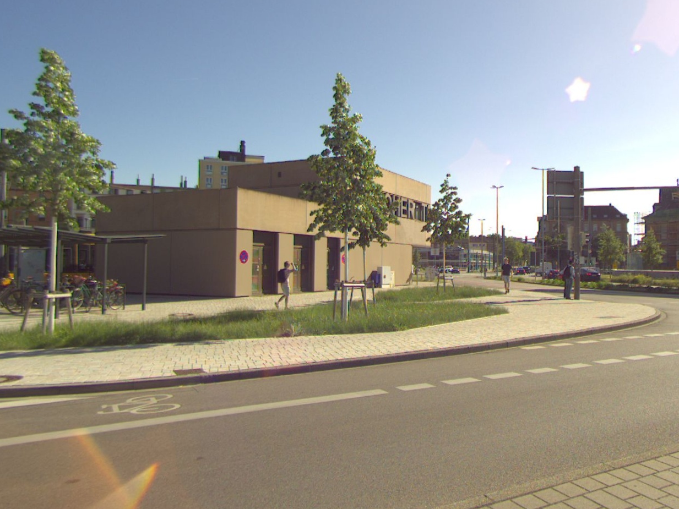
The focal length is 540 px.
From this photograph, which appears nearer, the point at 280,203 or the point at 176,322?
the point at 176,322

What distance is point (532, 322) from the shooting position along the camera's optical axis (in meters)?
12.2

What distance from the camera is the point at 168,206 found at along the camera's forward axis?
84.8 feet

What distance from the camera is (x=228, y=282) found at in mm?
23929

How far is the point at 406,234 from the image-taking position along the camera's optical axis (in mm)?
39020

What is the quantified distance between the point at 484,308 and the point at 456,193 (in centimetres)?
1095

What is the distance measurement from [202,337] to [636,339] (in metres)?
8.45

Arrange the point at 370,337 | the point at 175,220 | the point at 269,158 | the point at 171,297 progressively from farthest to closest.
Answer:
the point at 269,158, the point at 175,220, the point at 171,297, the point at 370,337

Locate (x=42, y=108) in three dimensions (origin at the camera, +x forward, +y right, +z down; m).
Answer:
(12.25, -6.18, -2.97)

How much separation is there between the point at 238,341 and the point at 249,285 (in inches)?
586

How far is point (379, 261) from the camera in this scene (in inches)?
1395

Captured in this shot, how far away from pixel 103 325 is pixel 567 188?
21156mm

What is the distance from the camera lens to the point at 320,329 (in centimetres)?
1200

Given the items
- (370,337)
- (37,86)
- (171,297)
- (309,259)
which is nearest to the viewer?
(370,337)

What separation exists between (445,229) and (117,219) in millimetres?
15833

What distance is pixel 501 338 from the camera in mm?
9878

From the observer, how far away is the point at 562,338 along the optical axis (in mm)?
10199

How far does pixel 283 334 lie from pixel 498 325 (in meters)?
4.71

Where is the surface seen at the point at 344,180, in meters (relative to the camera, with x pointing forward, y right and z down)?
(13.14, 0.14, -1.72)

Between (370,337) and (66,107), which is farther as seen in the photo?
(66,107)

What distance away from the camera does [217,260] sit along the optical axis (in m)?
24.3

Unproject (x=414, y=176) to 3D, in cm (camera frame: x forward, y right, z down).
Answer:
(4019, 564, -561)

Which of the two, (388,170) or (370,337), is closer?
(370,337)
